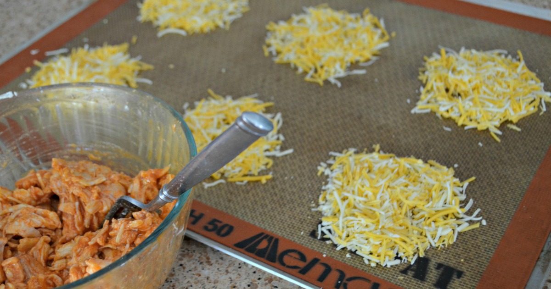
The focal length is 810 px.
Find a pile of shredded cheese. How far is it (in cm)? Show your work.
Location: (391, 206)
Edges: (320, 197), (484, 220)
Apparent size = √((484 - 320)² + (220 - 197)²) = 166 px
Actual size ≈ 10.0 cm
Distance from the camera = focal length · actual size / apparent size = 810 · 10.0 / 166 = 48.8 cm
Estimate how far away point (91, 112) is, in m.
0.487
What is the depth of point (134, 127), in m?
0.486
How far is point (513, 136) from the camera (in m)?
0.550
